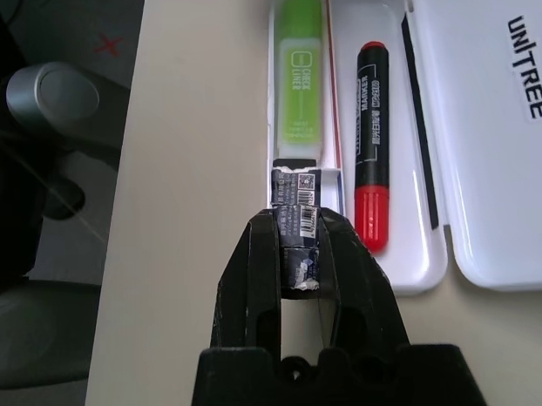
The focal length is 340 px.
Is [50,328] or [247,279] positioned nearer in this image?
[247,279]

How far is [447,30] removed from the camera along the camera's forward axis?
0.189m

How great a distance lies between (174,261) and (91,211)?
0.935 m

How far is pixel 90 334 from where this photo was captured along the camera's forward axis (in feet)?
1.075

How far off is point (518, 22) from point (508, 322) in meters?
0.141

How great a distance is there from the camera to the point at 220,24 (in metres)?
0.225

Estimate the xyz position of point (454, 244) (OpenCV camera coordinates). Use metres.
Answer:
(0.087, 0.020, 0.163)

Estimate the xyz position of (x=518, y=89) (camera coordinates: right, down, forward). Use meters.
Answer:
(0.110, -0.051, 0.152)

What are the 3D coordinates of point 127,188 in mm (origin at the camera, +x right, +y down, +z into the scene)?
(-81, -8, 193)

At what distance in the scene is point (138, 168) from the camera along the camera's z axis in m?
0.197

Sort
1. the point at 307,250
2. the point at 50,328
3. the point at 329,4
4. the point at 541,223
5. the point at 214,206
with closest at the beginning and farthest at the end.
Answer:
1. the point at 307,250
2. the point at 541,223
3. the point at 214,206
4. the point at 329,4
5. the point at 50,328

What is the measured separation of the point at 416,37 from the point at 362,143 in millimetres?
79

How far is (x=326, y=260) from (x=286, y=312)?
7.7cm

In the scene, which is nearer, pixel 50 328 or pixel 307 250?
pixel 307 250

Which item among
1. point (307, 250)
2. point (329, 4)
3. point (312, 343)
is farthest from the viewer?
point (329, 4)

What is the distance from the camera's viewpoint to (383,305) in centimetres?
8.2

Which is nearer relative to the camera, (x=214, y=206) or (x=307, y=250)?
(x=307, y=250)

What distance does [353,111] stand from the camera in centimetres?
19.5

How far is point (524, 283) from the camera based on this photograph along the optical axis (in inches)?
5.22

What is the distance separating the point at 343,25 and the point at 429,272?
0.514ft

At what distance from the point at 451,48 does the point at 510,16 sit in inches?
1.11

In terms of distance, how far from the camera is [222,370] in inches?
2.32

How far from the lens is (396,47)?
207 mm
